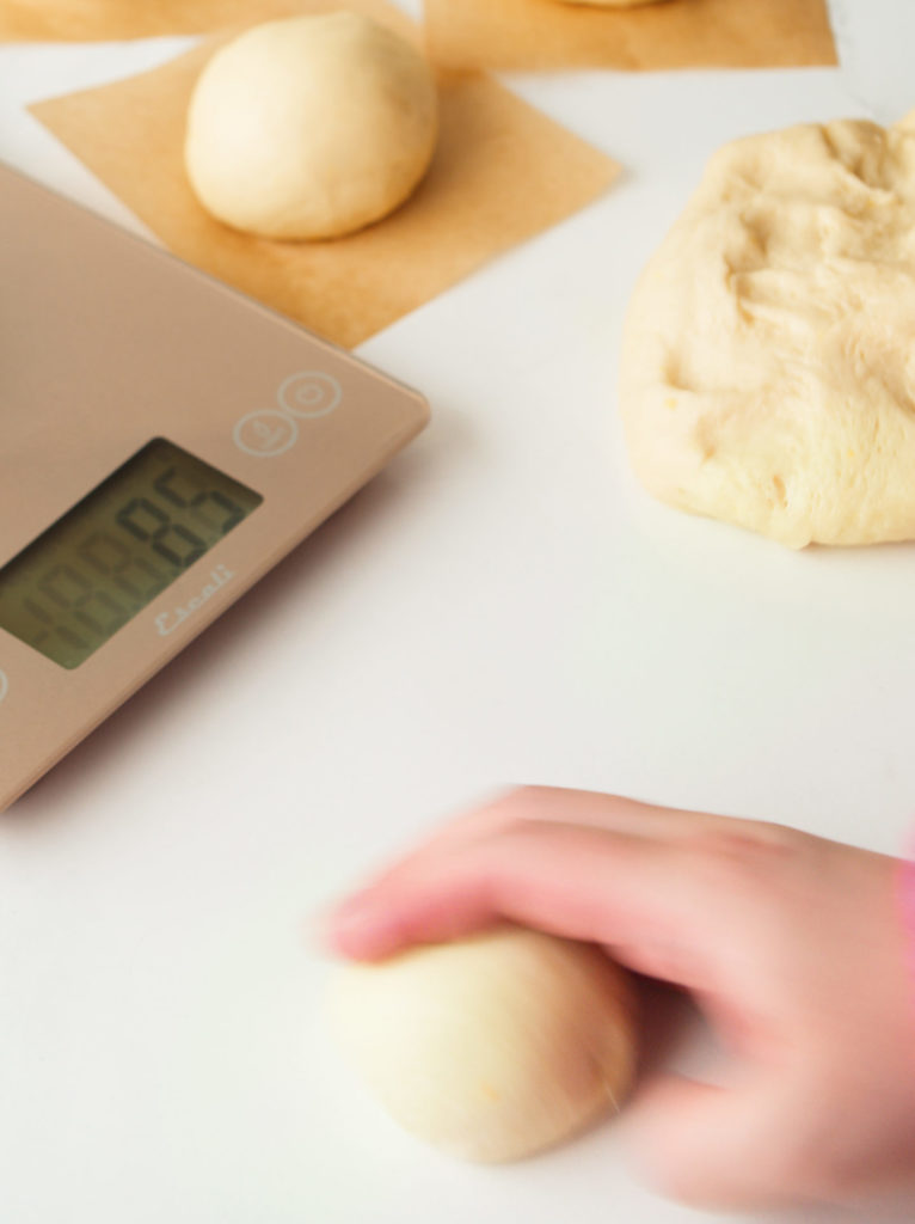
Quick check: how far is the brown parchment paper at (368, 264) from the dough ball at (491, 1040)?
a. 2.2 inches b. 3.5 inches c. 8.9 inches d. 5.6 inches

c

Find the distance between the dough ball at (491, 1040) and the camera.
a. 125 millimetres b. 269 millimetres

b

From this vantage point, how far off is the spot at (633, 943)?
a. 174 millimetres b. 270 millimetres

b

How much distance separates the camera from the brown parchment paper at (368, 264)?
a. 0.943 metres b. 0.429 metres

b

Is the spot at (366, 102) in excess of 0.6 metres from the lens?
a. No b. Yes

a

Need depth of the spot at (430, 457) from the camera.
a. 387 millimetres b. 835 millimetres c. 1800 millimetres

a

